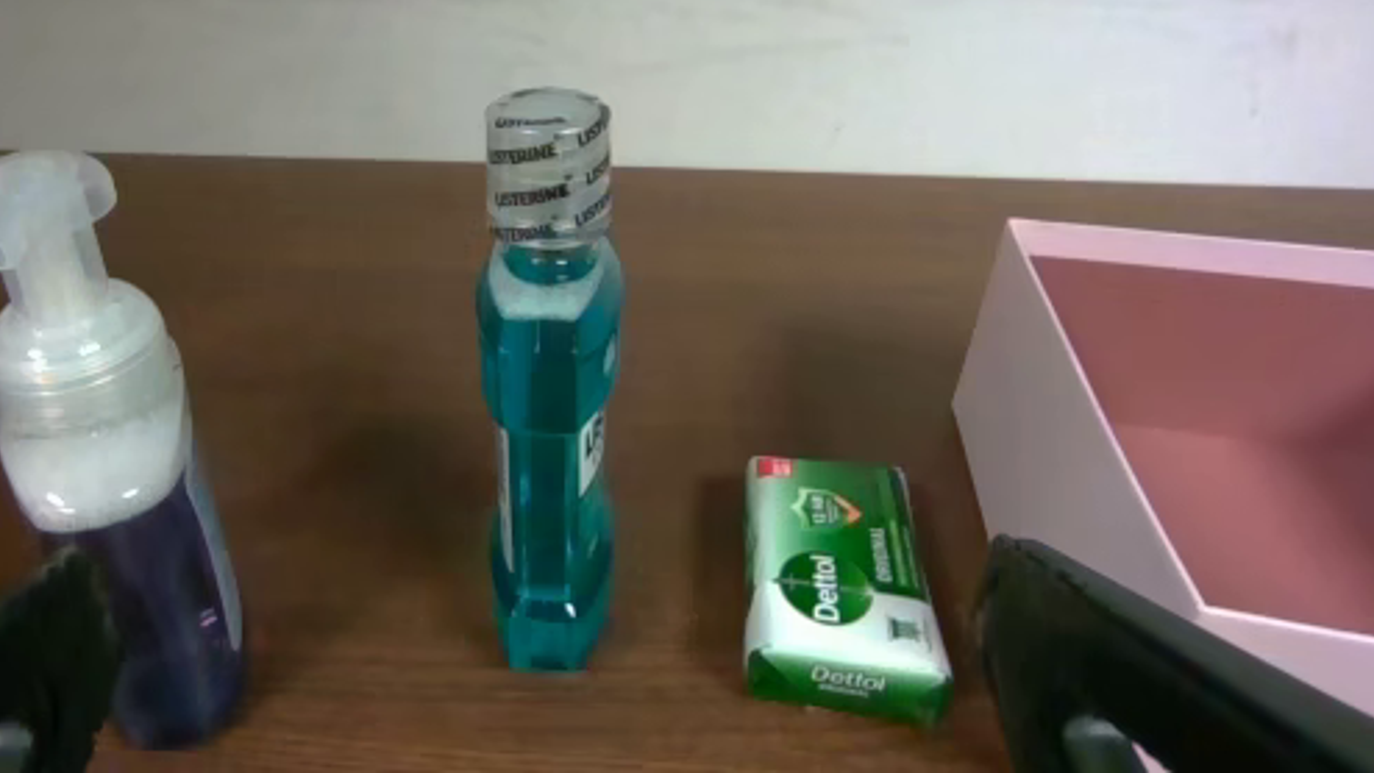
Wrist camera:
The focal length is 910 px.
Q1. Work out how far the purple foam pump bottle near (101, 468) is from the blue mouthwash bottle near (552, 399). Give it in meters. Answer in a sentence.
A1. From the purple foam pump bottle near (101, 468) to the blue mouthwash bottle near (552, 399) it is 0.109 m.

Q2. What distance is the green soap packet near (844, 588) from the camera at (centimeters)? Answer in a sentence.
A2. The estimated depth of the green soap packet near (844, 588) from the camera is 27.9 cm.

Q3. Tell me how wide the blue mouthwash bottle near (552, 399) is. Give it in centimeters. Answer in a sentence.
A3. A grasp on the blue mouthwash bottle near (552, 399) requires a jaw opening of about 3.4 cm.

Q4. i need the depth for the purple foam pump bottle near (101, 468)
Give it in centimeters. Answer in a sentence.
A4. Measured from the camera, the purple foam pump bottle near (101, 468) is 21.3 cm away.

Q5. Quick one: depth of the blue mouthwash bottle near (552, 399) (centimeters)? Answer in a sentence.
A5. Along the camera's viewing axis, the blue mouthwash bottle near (552, 399) is 23.0 cm out.

